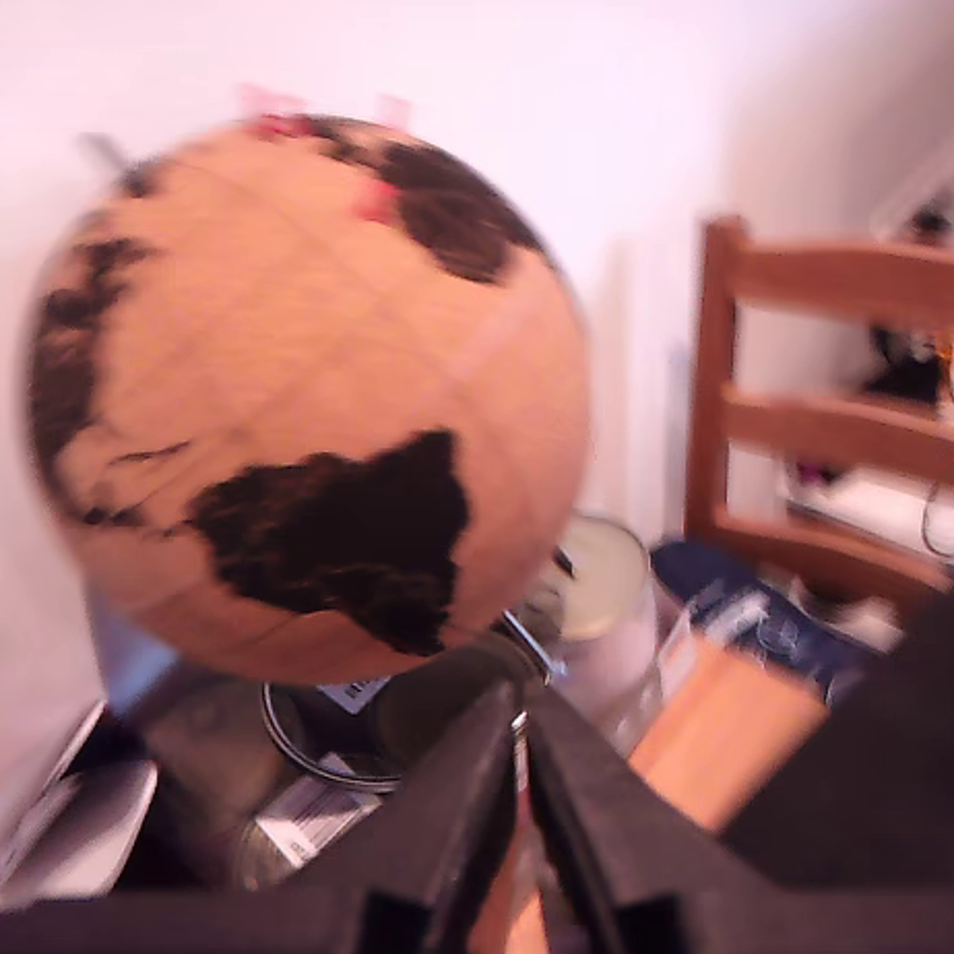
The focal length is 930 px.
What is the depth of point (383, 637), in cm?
35.1
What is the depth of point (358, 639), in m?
0.349
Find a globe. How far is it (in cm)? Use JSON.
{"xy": [310, 395], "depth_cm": 30.1}
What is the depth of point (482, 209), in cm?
33.4
